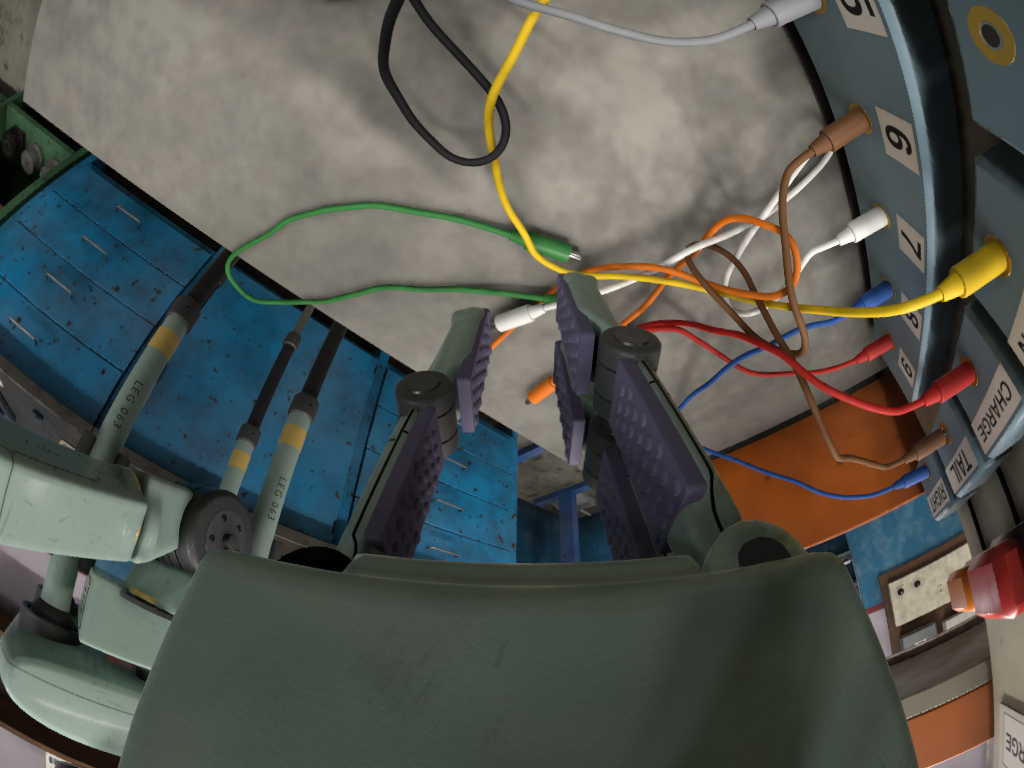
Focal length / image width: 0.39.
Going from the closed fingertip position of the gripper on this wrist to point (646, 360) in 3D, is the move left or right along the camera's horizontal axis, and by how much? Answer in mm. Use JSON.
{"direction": "right", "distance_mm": 26}

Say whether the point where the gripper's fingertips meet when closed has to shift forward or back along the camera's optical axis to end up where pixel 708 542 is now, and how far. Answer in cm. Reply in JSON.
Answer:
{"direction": "back", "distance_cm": 8.2}

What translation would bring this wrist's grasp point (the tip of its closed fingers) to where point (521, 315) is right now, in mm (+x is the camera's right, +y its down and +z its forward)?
(2, -34, 125)

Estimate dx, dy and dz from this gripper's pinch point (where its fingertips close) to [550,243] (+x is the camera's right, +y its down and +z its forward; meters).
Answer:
(0.018, -0.071, 0.088)

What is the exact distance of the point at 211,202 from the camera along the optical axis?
0.19 meters

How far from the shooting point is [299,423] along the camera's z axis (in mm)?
626

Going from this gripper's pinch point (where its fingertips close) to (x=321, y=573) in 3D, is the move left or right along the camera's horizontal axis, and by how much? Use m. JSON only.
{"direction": "left", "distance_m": 0.025}

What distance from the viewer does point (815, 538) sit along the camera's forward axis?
0.30 m

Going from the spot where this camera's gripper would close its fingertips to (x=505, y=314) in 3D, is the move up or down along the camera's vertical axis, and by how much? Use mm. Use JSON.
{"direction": "up", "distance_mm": 36}

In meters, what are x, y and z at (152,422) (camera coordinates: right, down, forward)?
(-0.888, 0.095, 0.696)

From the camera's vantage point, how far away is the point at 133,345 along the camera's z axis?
2.329 feet

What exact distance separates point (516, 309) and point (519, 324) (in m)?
0.01

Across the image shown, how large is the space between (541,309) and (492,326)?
0.130 feet

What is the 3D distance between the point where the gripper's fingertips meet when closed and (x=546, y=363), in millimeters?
182

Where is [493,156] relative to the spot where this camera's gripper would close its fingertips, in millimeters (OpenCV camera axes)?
(-12, -92, 28)

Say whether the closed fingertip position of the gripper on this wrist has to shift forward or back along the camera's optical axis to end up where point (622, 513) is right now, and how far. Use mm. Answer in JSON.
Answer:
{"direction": "back", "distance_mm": 48}

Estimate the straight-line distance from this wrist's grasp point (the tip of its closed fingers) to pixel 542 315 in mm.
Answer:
149

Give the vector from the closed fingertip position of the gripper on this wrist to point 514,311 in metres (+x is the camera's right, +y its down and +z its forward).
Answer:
(-0.002, -0.038, 0.129)

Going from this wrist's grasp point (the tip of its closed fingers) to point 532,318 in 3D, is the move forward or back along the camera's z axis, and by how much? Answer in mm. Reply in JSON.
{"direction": "forward", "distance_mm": 126}
